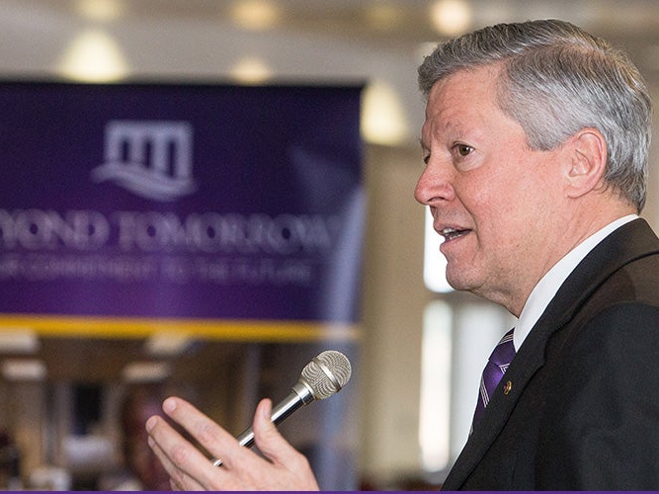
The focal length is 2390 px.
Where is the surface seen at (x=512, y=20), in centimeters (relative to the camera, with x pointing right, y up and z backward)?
(102, 127, -1341)

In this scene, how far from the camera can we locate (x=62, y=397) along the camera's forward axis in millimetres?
11902

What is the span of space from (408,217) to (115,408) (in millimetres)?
10031

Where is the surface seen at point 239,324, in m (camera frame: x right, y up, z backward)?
(-0.45, -0.39, -11.99)

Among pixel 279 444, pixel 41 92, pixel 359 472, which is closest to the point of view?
pixel 279 444

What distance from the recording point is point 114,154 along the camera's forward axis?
39.5 feet

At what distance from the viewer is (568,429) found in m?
2.64

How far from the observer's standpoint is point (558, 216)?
11.2 ft

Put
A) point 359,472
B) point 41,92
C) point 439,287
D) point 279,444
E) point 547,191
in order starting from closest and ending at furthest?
point 279,444, point 547,191, point 41,92, point 359,472, point 439,287

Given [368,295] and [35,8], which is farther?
[368,295]

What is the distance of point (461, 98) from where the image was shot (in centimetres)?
350

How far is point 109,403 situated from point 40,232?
91cm

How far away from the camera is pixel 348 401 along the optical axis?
1169 cm

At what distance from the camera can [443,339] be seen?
26584mm

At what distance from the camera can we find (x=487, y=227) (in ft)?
11.4

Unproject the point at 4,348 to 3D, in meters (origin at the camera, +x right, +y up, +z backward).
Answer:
(-1.61, -0.50, -11.87)

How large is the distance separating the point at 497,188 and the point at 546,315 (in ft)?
1.16

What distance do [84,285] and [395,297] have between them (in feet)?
32.5

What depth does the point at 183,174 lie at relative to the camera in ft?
39.9

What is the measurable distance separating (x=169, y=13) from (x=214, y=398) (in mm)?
2785

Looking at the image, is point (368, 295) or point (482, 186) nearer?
point (482, 186)

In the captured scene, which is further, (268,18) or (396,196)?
(396,196)

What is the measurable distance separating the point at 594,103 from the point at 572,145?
0.07m
